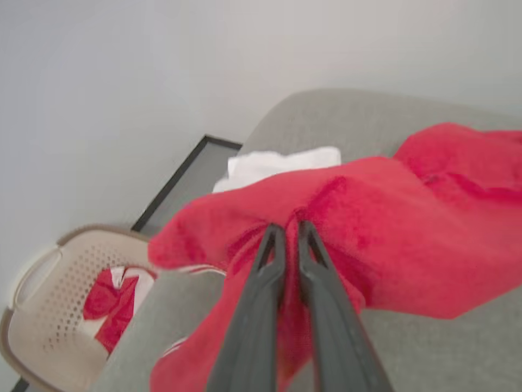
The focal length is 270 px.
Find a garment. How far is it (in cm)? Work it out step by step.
Location: (253, 166)
Edges: (227, 174), (337, 148)
Size in pixels = √((337 − 227)² + (174 − 148)²) = 113 px
True size ≈ 11.8 cm
Depth = focal length × true size / size in pixels = 270 × 11.8 / 113 = 28.2 cm
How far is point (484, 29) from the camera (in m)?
0.35
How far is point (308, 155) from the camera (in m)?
0.28
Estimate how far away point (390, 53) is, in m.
0.42
